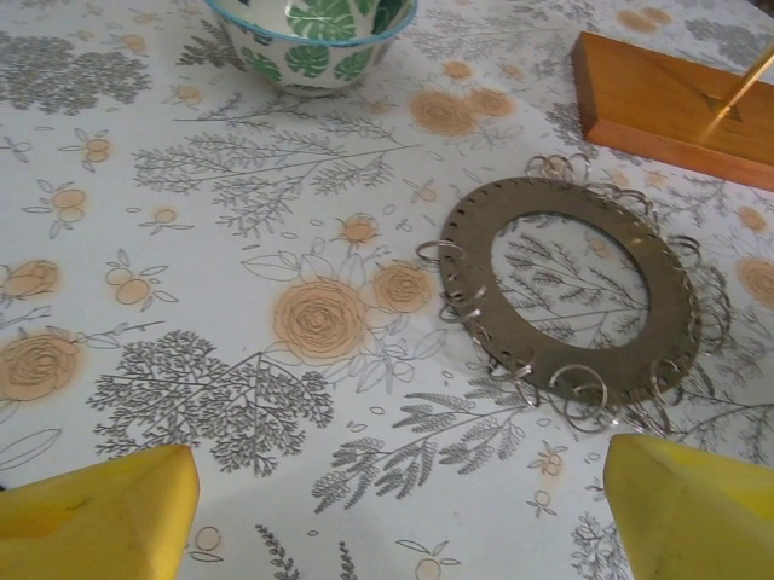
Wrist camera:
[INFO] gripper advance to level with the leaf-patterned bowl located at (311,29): 0.279 m.
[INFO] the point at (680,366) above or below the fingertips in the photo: Above.
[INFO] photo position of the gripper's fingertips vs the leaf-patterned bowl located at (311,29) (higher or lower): Lower.
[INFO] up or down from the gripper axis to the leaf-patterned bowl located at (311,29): Up.
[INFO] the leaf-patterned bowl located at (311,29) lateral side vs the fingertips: Left.
